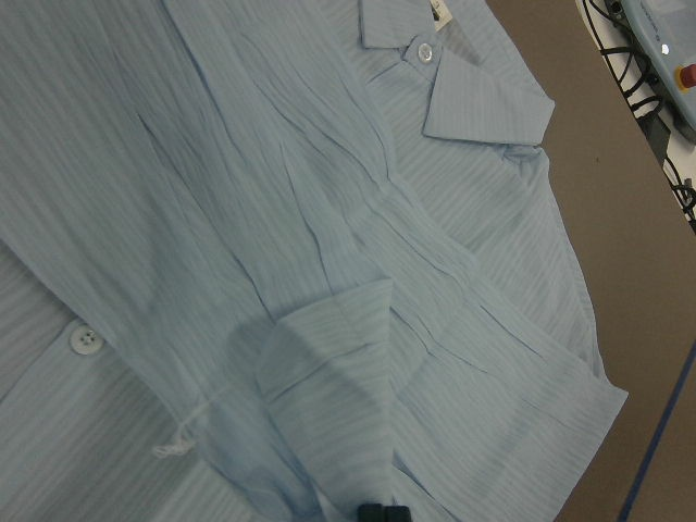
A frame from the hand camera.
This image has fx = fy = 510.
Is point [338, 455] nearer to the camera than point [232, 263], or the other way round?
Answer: Point [338, 455]
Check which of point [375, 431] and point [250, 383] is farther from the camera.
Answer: Point [250, 383]
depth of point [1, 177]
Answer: 194 mm
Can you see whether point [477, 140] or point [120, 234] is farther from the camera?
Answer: Point [477, 140]
